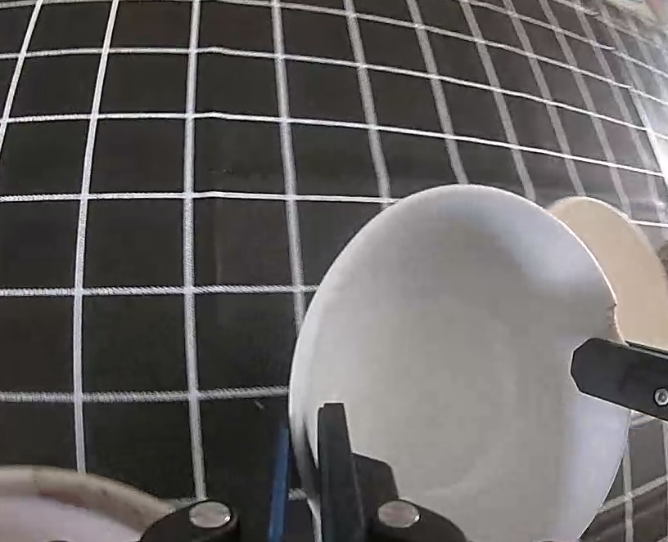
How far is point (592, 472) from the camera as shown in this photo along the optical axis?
14.0 cm

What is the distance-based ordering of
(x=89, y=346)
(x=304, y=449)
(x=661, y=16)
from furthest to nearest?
(x=661, y=16) > (x=89, y=346) > (x=304, y=449)

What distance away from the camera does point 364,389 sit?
0.148 metres

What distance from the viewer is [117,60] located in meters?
0.248

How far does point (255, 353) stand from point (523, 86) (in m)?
0.280

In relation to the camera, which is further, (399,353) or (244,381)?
(244,381)

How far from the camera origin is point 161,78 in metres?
0.253

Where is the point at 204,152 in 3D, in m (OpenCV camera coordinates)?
(-0.066, -0.061, 0.247)

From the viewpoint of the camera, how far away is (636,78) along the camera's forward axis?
416mm

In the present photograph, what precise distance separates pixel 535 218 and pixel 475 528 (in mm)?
100

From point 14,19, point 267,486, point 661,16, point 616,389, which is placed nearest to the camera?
point 267,486

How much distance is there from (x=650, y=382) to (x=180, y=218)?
0.682 ft

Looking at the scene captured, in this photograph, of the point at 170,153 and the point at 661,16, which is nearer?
the point at 170,153

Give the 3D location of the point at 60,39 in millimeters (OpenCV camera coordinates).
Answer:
(-159, -139, 241)

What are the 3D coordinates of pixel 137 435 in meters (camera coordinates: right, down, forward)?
(-0.084, 0.071, 0.197)

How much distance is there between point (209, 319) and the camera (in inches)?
8.76

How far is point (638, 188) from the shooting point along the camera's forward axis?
355 mm

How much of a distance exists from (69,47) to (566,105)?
356mm

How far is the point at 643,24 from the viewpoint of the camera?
475 mm

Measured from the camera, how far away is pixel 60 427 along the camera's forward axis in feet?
0.611

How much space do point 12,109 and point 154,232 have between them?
11.2cm

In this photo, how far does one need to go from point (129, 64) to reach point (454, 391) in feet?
0.779

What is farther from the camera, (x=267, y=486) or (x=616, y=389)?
(x=616, y=389)
